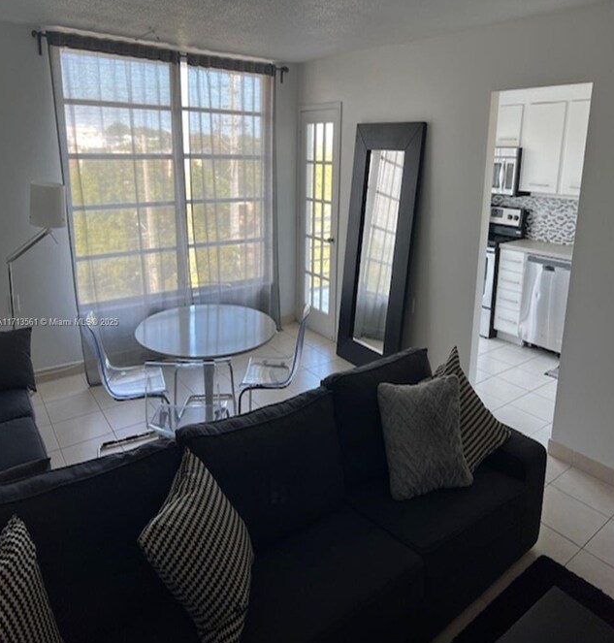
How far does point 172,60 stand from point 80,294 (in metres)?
1.93

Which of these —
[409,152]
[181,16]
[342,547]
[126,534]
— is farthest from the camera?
[409,152]

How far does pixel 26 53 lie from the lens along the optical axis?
145 inches

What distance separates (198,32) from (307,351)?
106 inches

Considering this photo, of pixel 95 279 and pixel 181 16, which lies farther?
pixel 95 279

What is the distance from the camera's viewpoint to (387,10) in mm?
2969

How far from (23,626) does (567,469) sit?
291cm

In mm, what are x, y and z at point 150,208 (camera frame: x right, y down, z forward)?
(-1251, -908, 4338)

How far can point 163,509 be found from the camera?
1569 mm

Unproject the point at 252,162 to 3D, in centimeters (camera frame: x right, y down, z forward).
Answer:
(-49, -142, 485)

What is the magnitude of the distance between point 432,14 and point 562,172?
6.90 feet

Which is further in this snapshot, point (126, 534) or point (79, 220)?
point (79, 220)

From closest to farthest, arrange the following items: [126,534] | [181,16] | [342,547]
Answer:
[126,534] < [342,547] < [181,16]

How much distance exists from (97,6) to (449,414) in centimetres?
293

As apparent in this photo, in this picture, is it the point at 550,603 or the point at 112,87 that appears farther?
the point at 112,87

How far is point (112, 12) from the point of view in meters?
3.21

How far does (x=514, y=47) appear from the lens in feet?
10.4

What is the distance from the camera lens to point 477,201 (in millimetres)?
3563

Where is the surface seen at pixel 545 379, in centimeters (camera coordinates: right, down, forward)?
(192, 47, 436)

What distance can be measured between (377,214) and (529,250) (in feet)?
4.80

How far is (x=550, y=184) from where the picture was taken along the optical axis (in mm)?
4621

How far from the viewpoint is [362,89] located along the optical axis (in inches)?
171

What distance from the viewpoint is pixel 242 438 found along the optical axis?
74.5 inches
